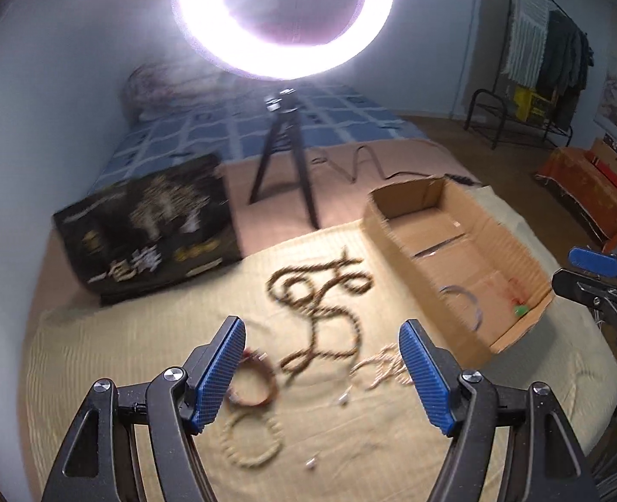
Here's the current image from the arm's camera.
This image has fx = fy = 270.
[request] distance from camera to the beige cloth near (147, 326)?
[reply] About 275 millimeters from the camera.
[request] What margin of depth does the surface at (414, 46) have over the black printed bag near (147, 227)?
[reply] Roughly 1027 millimeters.
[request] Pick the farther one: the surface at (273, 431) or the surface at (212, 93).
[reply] The surface at (212, 93) is more distant.
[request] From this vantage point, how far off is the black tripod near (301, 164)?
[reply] Roughly 356 millimeters from the viewpoint.
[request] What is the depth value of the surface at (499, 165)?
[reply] Close to 1283 millimeters.
